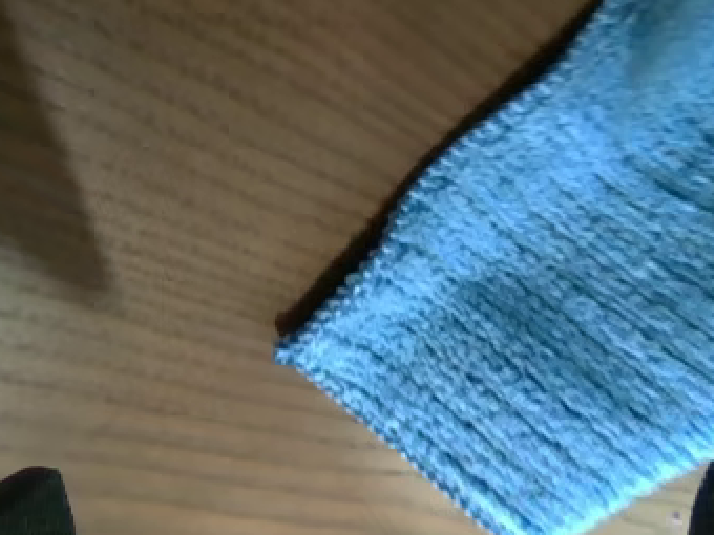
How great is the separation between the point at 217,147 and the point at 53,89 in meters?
0.025

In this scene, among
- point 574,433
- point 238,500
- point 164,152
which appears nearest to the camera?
point 164,152

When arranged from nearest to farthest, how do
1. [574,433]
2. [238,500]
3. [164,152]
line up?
[164,152], [574,433], [238,500]

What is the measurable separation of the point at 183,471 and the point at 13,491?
0.220ft

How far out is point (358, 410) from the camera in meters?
0.145

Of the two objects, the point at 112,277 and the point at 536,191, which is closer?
the point at 112,277

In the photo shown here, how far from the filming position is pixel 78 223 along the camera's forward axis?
0.345 ft

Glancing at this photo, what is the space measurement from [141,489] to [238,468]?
0.022 metres

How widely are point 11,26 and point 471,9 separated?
6.9 centimetres

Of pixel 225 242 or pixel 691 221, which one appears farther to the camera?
pixel 691 221

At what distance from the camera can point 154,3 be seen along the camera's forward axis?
0.298 ft

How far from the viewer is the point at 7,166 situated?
95 mm

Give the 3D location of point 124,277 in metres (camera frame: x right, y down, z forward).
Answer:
(-0.039, 0.002, 0.115)

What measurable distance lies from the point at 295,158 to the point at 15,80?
0.043 meters

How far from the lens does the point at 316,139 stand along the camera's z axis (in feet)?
0.374

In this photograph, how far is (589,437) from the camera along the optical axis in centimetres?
13.6

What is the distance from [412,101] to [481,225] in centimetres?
3.2

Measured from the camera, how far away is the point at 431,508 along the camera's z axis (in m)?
0.210

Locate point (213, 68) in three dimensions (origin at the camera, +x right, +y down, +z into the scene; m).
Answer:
(-0.021, -0.029, 0.099)

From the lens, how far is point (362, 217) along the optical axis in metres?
0.129

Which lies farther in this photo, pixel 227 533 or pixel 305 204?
pixel 227 533

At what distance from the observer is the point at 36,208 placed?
0.101 meters

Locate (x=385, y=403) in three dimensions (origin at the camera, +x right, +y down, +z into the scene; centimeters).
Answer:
(0.6, 2.9, 14.4)
